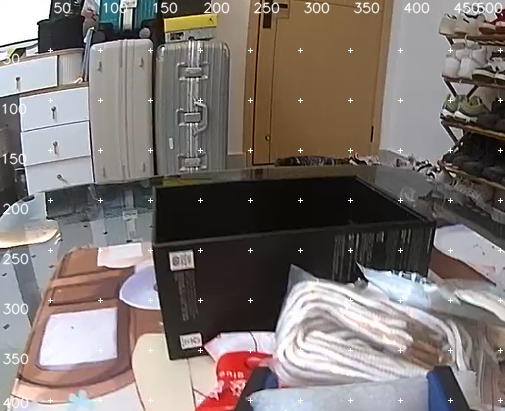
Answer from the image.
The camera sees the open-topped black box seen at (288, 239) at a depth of 0.8 feet.
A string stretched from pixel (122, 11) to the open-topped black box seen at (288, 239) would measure 6.1 feet.
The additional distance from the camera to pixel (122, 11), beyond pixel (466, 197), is 3.7 feet.
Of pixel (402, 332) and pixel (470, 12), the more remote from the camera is pixel (470, 12).
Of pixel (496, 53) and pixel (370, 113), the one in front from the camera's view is pixel (496, 53).
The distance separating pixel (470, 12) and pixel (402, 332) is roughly 6.2 feet.
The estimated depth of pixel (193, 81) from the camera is 6.1 feet.
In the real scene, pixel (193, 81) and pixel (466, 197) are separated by 4.9 feet, point to point.
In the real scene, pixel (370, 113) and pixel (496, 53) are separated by 4.0 feet, point to point.
